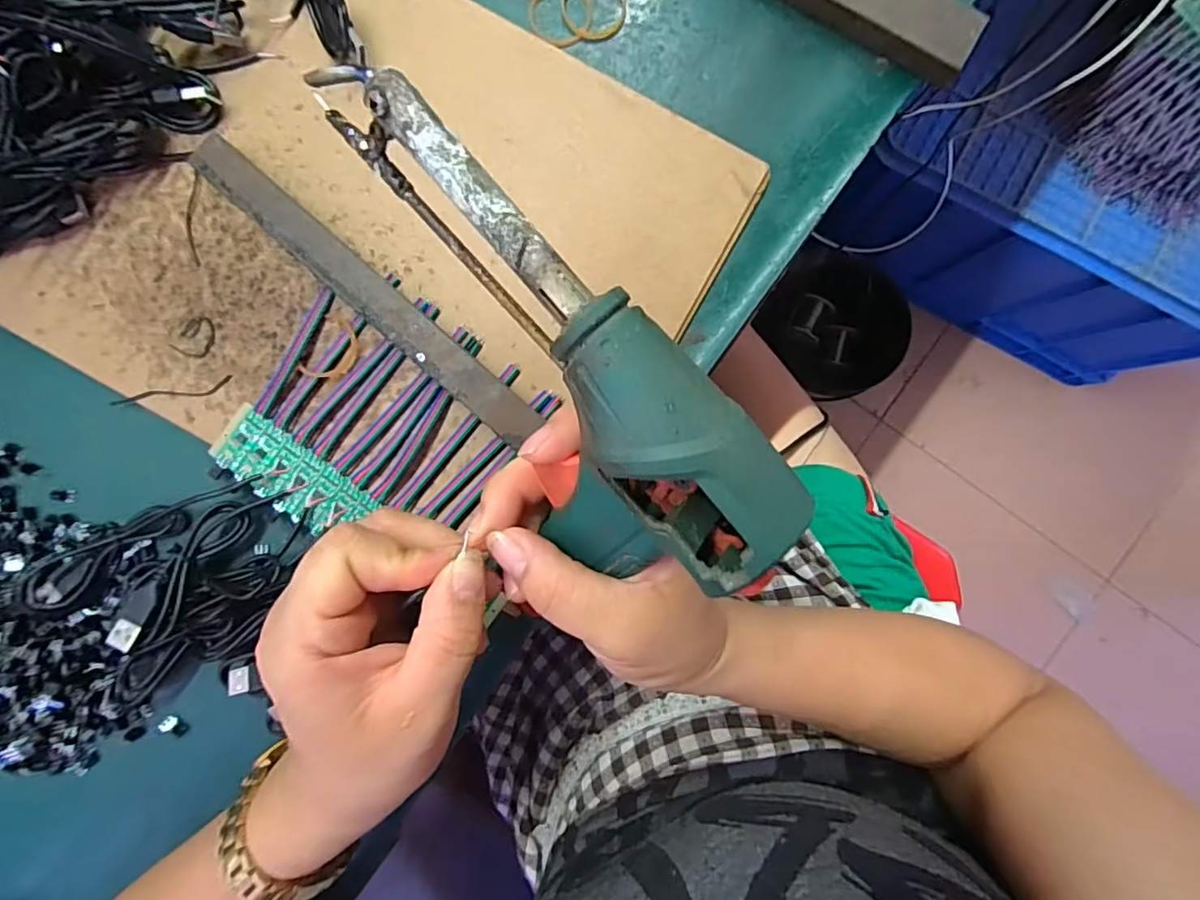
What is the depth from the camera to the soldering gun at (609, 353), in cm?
17.9
